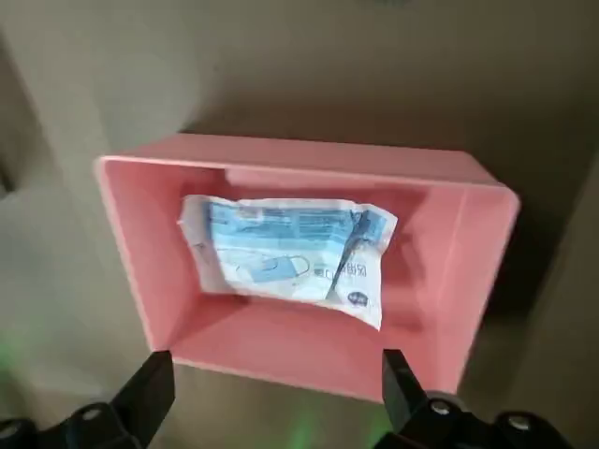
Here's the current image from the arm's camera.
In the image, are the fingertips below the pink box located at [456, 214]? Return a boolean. True.
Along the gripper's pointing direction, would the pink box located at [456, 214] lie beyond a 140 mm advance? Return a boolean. True
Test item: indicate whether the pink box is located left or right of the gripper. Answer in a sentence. Aligning the TCP with the pink box requires a shift to the right.
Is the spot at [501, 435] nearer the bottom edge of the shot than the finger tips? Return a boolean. True.
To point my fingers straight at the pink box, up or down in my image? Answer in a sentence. Going by the hand-eye camera, the hand must shift toward the pink box up.
